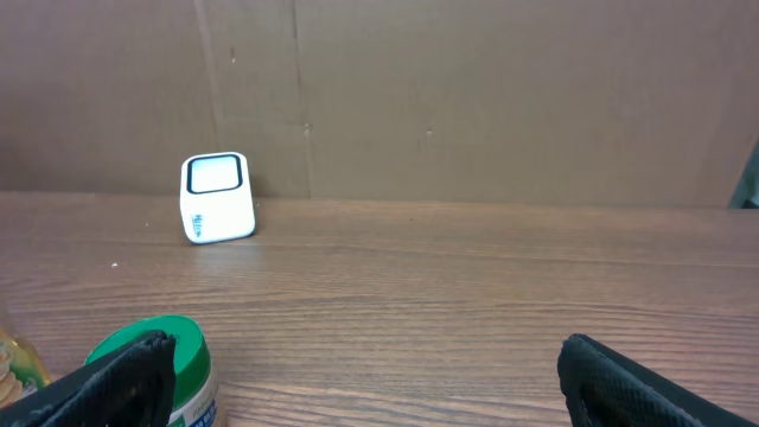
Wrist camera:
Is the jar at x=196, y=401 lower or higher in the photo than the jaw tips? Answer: Lower.
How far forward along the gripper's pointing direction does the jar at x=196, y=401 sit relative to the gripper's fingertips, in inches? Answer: Roughly 3.5 in.
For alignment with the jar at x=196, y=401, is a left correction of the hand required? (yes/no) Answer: Yes.
